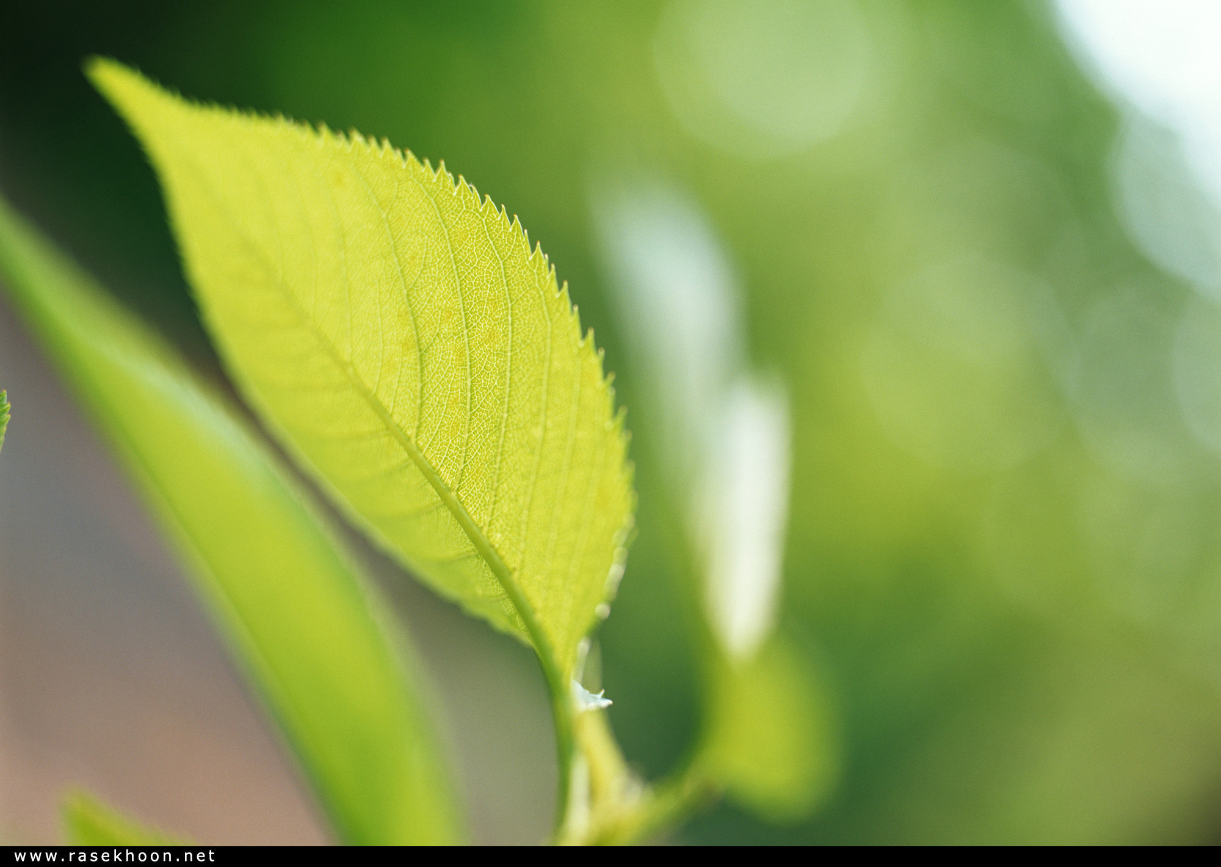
3D distance between the small leaf in corner located at (107, 825) and the green stem located at (560, 741) - 3.7cm
